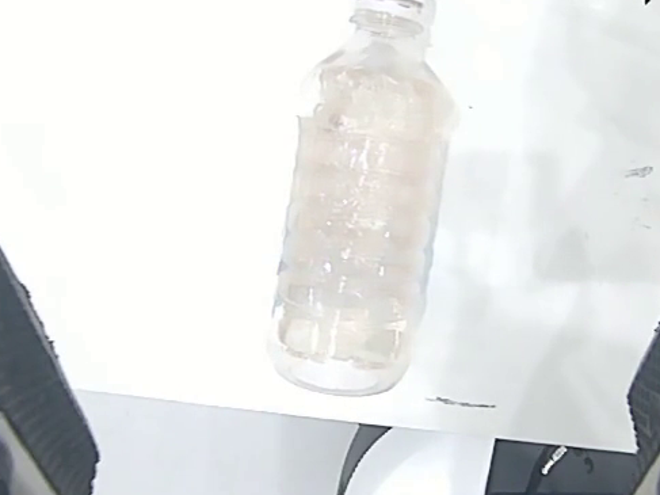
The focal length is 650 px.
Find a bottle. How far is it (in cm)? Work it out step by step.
Location: (373, 111)
Opposite edges: (294, 169), (440, 193)
Apparent size = sqrt((440 - 294)^2 + (193 - 169)^2) = 148 px
True size: about 6.4 cm
Depth = focal length * true size / apparent size = 650 * 6.4 / 148 = 28.1 cm
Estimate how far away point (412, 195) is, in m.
0.276
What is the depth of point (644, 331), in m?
0.330
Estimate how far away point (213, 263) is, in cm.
33.3
